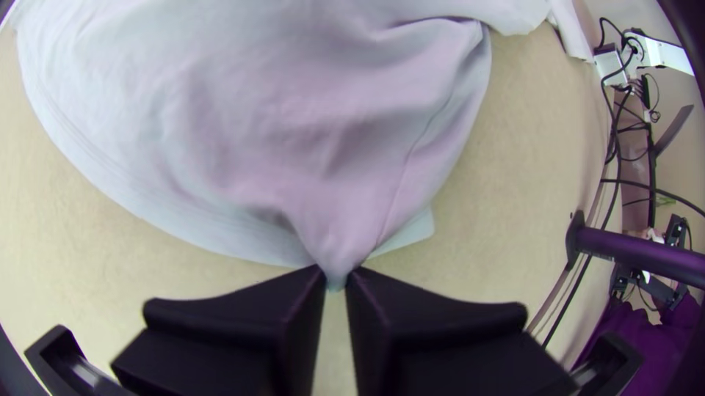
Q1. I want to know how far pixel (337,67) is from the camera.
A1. Looks like 109 millimetres.

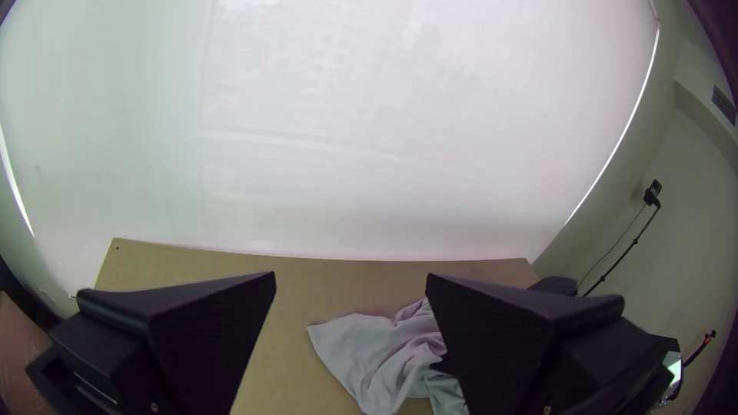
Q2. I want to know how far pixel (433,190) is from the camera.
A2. Looks like 548 millimetres.

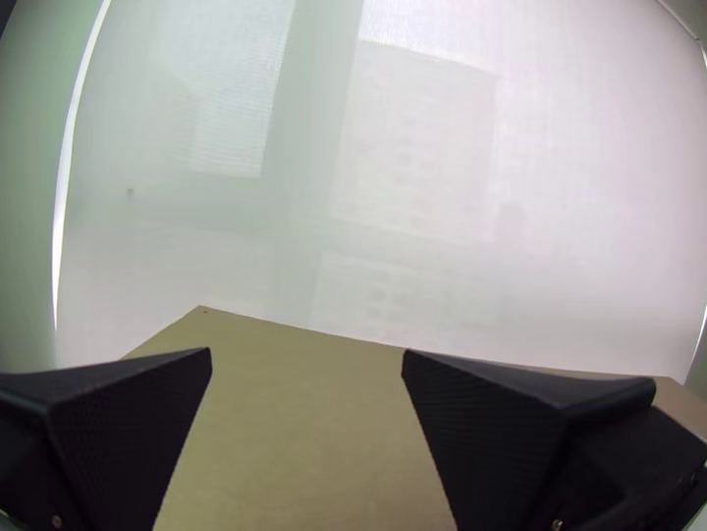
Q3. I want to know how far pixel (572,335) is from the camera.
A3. Looks like 615 millimetres.

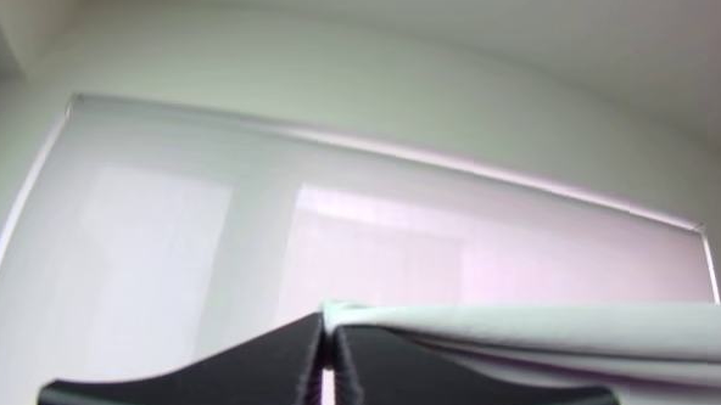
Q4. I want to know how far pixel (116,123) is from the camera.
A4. Looks like 783 millimetres.

